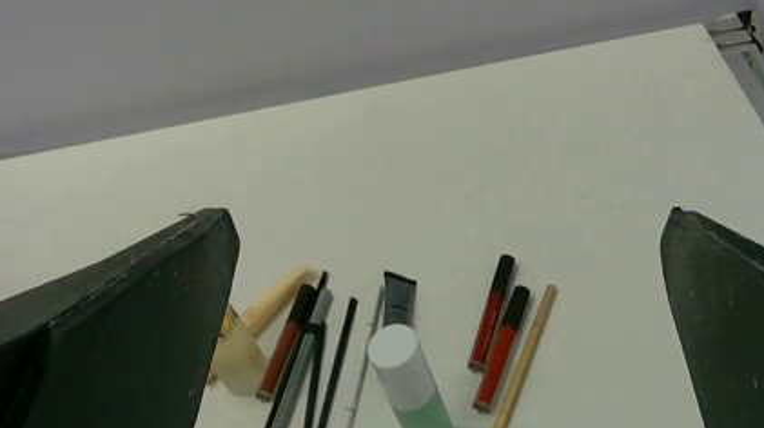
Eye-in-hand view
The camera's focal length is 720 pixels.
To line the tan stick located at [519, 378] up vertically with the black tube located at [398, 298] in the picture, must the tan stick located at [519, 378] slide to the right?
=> No
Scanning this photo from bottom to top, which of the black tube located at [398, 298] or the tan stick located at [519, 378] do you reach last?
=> The black tube
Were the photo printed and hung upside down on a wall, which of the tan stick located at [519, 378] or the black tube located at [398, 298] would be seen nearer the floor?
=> The black tube
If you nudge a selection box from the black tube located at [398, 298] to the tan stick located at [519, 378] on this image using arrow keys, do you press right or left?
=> Right
